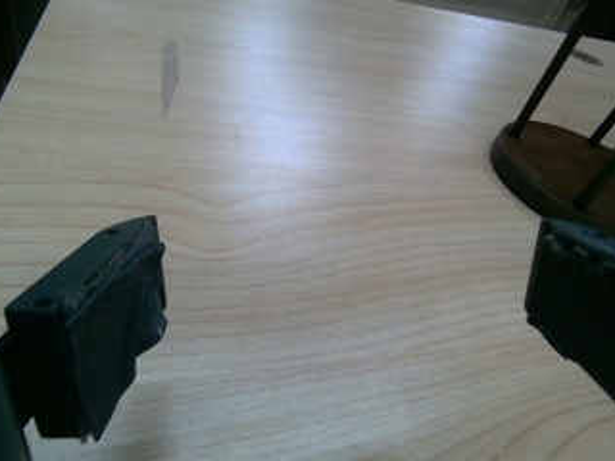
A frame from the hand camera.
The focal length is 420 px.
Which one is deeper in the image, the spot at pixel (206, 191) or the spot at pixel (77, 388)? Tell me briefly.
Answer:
My answer is the spot at pixel (206, 191).
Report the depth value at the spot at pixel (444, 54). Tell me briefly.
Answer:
That's 15.0 inches.
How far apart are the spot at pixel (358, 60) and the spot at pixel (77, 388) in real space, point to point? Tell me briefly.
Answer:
I'd say 12.2 inches.
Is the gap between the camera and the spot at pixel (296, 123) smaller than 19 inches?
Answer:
Yes
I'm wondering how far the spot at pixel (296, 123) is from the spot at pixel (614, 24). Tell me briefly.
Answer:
About 62.4 inches apart.
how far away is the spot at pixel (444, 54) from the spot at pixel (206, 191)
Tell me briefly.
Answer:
About 11.9 inches, straight-line.
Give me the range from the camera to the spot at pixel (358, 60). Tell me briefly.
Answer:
About 12.7 inches.
